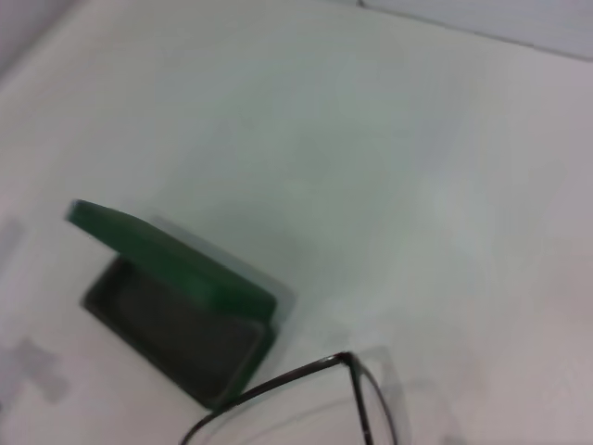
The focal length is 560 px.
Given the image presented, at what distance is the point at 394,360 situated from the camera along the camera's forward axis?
0.356 m

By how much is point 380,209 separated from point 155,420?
0.736 ft

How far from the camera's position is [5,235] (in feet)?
1.941

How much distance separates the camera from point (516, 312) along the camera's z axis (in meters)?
0.341

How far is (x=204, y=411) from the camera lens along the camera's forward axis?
394 millimetres

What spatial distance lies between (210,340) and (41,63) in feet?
1.744

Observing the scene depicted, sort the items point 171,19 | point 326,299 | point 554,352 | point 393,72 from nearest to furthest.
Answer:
1. point 554,352
2. point 326,299
3. point 393,72
4. point 171,19

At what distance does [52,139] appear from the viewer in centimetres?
65.0

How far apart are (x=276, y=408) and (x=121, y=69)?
1.546 ft

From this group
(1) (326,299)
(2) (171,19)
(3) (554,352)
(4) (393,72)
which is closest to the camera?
(3) (554,352)

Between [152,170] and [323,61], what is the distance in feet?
0.645

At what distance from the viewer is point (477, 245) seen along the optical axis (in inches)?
14.68

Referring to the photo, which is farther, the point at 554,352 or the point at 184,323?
the point at 184,323

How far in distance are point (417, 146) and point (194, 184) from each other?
8.13 inches

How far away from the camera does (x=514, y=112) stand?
1.364 feet

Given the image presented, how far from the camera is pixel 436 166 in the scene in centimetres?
42.0

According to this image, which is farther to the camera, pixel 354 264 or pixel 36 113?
pixel 36 113

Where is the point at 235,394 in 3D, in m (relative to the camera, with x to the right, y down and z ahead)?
(-0.046, 0.118, 0.390)

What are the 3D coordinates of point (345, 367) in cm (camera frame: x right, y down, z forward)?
(2.8, 9.4, 36.7)

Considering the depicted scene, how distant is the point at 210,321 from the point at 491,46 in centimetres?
31.1

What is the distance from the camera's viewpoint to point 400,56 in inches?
19.48

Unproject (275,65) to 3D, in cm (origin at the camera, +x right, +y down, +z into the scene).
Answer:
(-2.7, -15.8, 56.0)

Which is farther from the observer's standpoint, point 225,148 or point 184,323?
point 225,148
